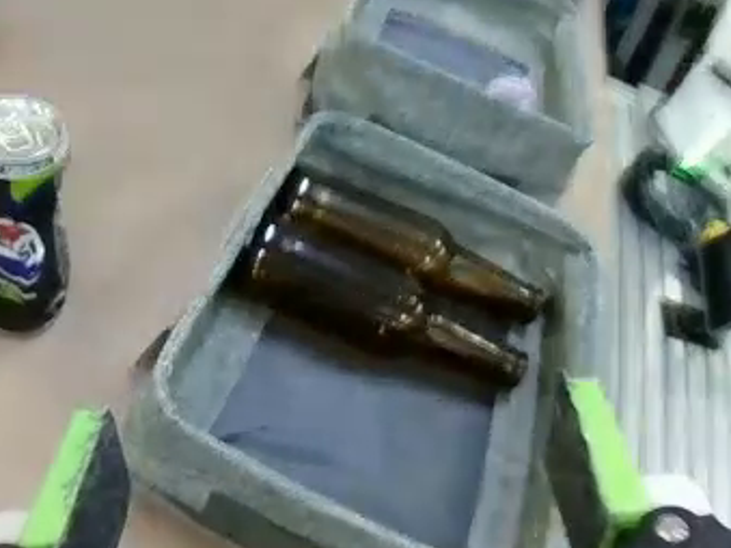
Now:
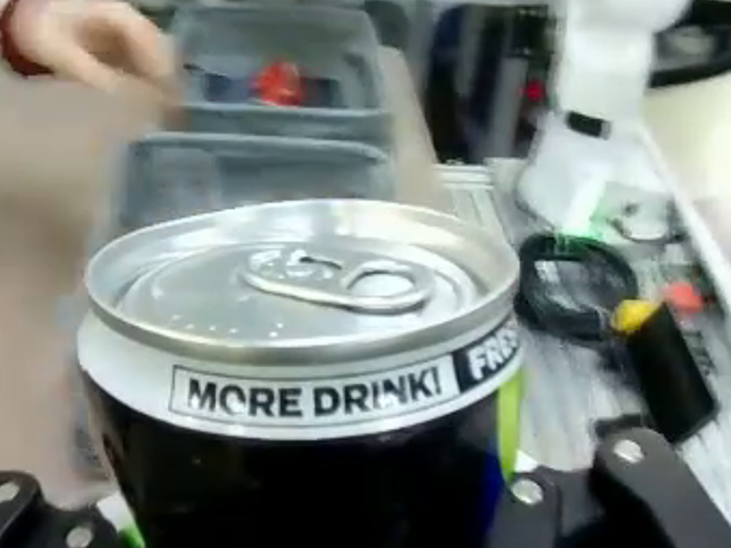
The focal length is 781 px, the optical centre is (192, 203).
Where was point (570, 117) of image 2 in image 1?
[715, 64]
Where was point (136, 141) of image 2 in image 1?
out of view
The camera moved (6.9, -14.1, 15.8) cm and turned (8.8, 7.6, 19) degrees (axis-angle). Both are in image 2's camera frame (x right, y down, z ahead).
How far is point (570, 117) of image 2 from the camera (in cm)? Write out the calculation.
Same point in image 1: (715, 64)
Lens distortion: too large to triangulate
Depth by eye: about 83.2 cm
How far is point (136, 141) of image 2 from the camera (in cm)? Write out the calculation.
Same point in image 1: out of view, so can't triangulate
Depth by eye: about 63.9 cm
